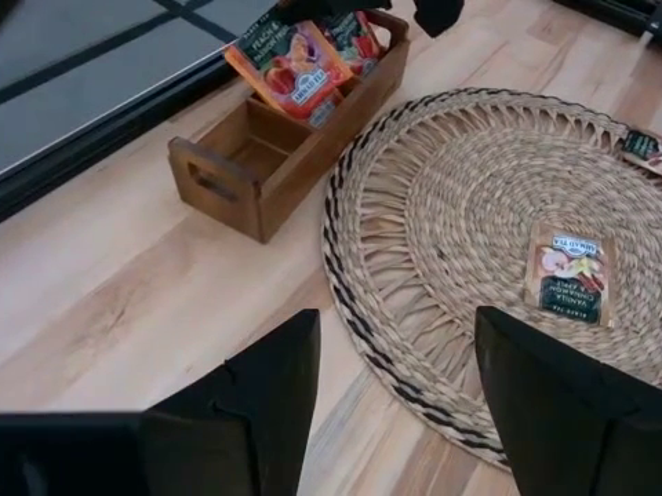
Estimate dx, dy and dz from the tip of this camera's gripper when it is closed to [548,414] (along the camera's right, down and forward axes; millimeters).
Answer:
(18, 7, -38)

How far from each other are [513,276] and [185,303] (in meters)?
0.233

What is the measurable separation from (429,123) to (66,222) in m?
0.311

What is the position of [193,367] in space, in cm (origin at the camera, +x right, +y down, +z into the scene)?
(-8.4, 7.3, 27.9)

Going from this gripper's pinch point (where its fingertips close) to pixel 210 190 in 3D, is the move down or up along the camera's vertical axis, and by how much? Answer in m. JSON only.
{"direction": "up", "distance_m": 0.060}

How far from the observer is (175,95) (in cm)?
40.0

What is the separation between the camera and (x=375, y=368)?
28.1cm

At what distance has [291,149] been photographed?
1.214ft

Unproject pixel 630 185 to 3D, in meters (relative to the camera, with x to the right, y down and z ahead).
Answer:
(0.270, -0.057, 0.384)

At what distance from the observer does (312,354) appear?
0.094 metres

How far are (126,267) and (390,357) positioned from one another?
19.0 cm

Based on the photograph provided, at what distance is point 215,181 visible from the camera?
31.3 cm

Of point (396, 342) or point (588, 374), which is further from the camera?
point (396, 342)

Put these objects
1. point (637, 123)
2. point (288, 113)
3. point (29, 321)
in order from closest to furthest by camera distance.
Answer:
point (29, 321) < point (288, 113) < point (637, 123)

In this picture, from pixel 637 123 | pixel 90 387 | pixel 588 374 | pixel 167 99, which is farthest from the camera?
pixel 637 123

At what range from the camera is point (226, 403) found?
64 millimetres

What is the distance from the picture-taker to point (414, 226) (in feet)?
1.135

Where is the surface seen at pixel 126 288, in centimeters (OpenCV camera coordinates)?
(-13.6, 2.7, 30.7)

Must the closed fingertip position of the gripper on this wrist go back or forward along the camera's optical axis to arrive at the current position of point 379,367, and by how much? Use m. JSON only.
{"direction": "forward", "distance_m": 0.173}

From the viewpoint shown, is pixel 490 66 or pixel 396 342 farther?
pixel 490 66

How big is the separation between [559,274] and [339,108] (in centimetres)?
21.0

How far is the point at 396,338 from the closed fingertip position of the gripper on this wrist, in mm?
189

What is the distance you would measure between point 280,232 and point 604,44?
48.0 cm

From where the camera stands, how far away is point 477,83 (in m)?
0.463

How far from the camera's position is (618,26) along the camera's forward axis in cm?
54.9

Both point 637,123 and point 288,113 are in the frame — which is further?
point 637,123

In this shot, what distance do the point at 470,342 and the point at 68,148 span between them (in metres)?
0.333
